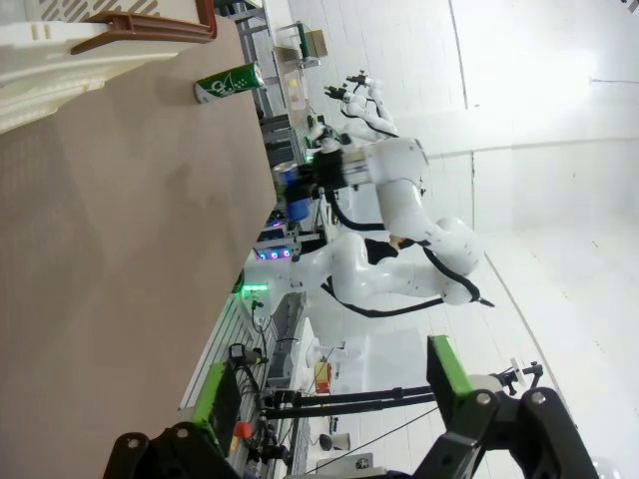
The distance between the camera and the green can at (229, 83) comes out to 0.622 metres.
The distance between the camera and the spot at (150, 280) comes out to 0.454 metres.
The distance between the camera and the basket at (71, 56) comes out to 0.132 metres.
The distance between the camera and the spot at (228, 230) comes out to 0.738 metres.
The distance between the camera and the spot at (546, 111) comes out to 3.529 metres.
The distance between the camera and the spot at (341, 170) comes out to 0.730 metres.
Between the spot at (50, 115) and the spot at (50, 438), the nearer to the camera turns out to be the spot at (50, 438).
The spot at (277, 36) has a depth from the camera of 2.014 metres.
